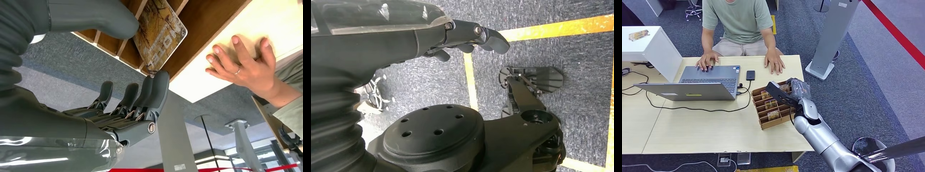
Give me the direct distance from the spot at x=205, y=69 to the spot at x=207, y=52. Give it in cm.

5 cm

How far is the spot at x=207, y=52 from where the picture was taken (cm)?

35 cm

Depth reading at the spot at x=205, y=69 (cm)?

38 cm

